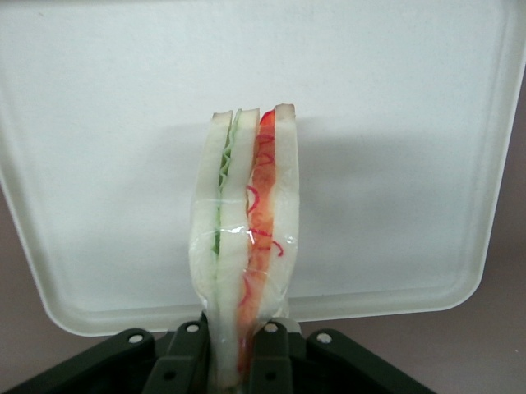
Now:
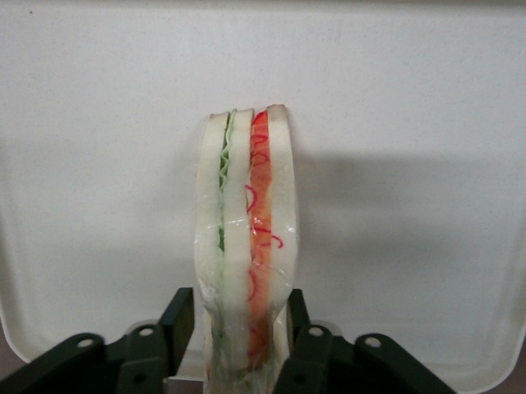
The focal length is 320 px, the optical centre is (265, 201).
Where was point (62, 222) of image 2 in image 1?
[86, 201]
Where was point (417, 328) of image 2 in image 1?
[401, 260]
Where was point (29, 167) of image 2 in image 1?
[51, 155]
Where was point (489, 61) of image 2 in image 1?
[438, 24]
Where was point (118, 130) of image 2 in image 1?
[129, 113]
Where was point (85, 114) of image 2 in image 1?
[98, 102]
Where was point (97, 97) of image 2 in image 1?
[107, 85]
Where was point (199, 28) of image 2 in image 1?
[192, 16]
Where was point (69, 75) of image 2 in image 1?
[80, 67]
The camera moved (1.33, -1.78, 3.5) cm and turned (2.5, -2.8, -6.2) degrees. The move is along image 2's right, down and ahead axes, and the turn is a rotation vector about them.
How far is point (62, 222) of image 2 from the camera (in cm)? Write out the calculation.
In image 1: (86, 201)
Lens distortion: small
Corrected for the turn = (86, 201) rotated by (-2.5, 2.8, 6.2) degrees = (106, 197)
Parallax in x = 106 − 62 = 44 px
Pixels from centre = 106 − 265 = -159 px
Depth = (focal length × move right − pixels from centre × move ahead) / parallax = (320 × 1.33 − (-159) × 3.5) / 44 = (425.6 − (-556.5)) / 44 = 982.1 / 44 = 22.3 cm
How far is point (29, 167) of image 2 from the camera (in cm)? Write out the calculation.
In image 1: (51, 155)
Lens distortion: small
Corrected for the turn = (51, 155) rotated by (-2.5, 2.8, 6.2) degrees = (79, 149)
Parallax in x = 79 − 29 = 50 px
Pixels from centre = 79 − 265 = -186 px
Depth = (focal length × move right − pixels from centre × move ahead) / parallax = (320 × 1.33 − (-186) × 3.5) / 50 = (425.6 − (-651)) / 50 = 1076.6 / 50 = 21.5 cm
